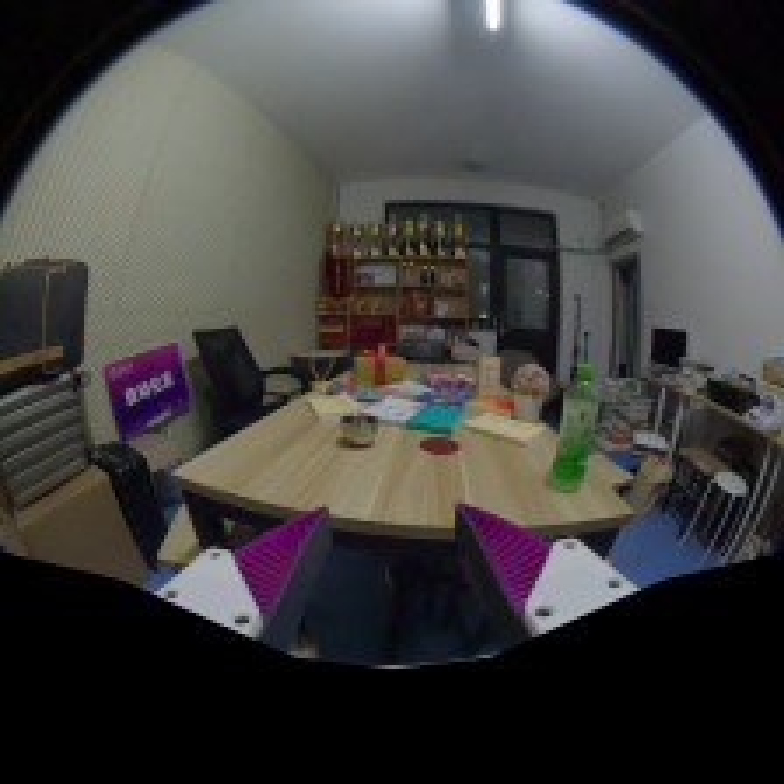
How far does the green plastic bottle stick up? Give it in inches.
Its top is 7.4 inches up.

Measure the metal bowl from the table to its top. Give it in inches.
Its top is 2.1 inches up.

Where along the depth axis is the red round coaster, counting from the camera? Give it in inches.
Roughly 26.4 inches.

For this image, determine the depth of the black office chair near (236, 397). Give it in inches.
The depth is 65.7 inches.

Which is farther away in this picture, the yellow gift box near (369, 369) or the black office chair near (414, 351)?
The black office chair is more distant.

